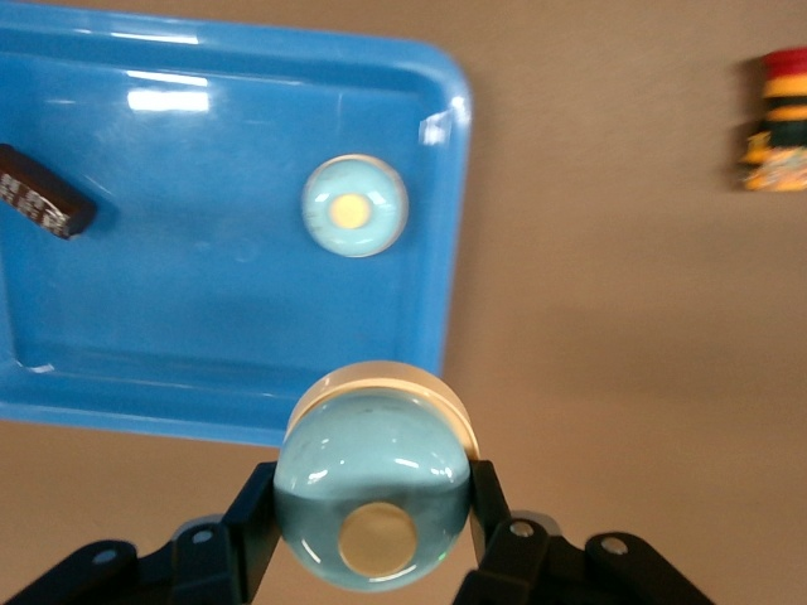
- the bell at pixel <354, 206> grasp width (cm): 6.2
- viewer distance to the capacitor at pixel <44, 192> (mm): 293
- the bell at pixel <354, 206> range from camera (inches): 10.8
